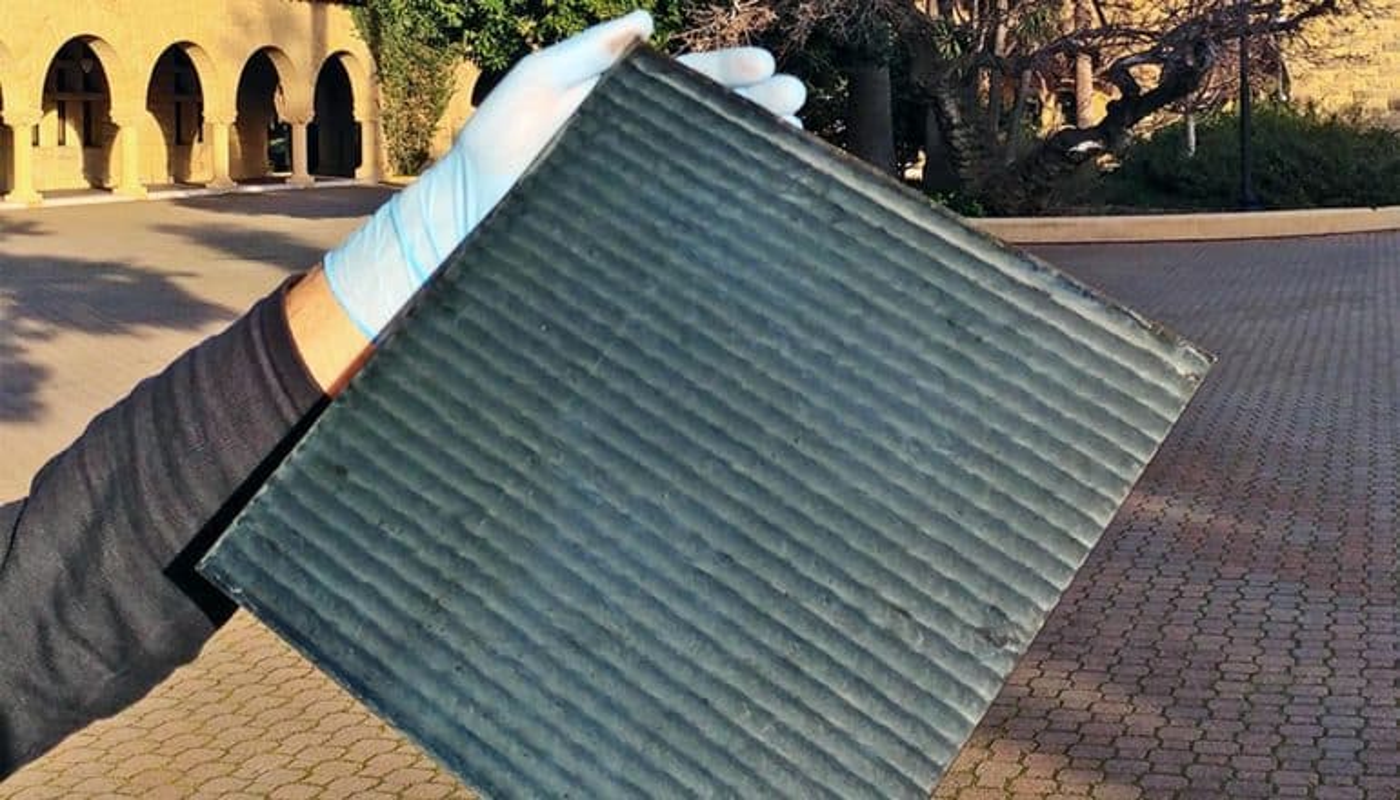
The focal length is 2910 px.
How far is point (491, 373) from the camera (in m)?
1.33
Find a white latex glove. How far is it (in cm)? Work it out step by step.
Location: (506, 160)
Endpoints: (328, 277), (753, 48)
Span in the image = √((753 − 328)² + (277 − 48)²) = 483 px
Real span ≈ 23.0 cm
Depth = focal length × real span ÷ span in the image = 2910 × 23.0 ÷ 483 = 138.6 cm
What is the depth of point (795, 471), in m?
1.32
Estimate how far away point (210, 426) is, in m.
1.39
